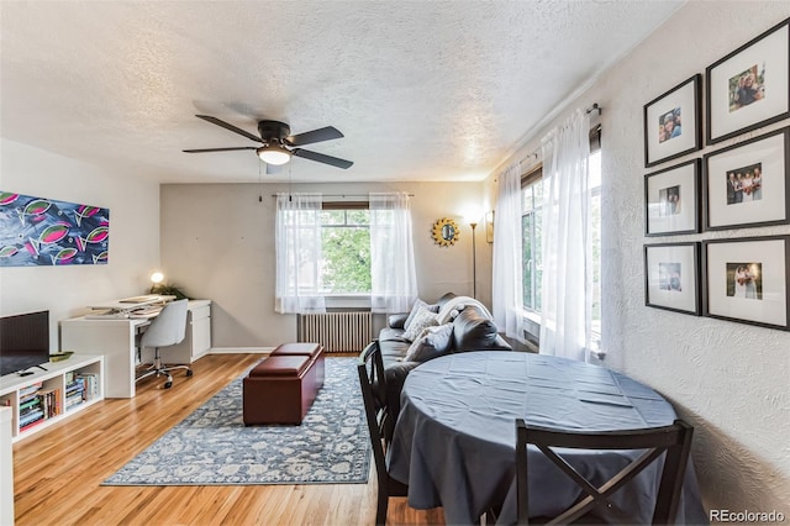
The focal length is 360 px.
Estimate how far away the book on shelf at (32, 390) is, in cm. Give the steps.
Opposite edges: (19, 394), (42, 385)
True span ≈ 20.3 cm
Span in pixels = √((42 − 19)² + (394 − 385)²) = 25 px
Depth = focal length × true span ÷ span in pixels = 360 × 20.3 ÷ 25 = 292.3 cm
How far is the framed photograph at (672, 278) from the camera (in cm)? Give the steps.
Opposite edges: (675, 242), (675, 312)
True span ≈ 32.0 cm
Span in pixels = 312 − 242 = 70 px
Depth = focal length × true span ÷ span in pixels = 360 × 32.0 ÷ 70 = 164.6 cm
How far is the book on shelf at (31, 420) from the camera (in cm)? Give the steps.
Opposite edges: (19, 418), (43, 418)
True span ≈ 19.5 cm
Span in pixels = 43 − 19 = 24 px
Depth = focal length × true span ÷ span in pixels = 360 × 19.5 ÷ 24 = 292.5 cm
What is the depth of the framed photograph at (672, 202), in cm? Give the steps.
Opposite edges: (674, 164), (673, 235)
True span ≈ 32.0 cm
Span in pixels = √((674 − 673)² + (235 − 164)²) = 71 px
Depth = focal length × true span ÷ span in pixels = 360 × 32.0 ÷ 71 = 162.3 cm
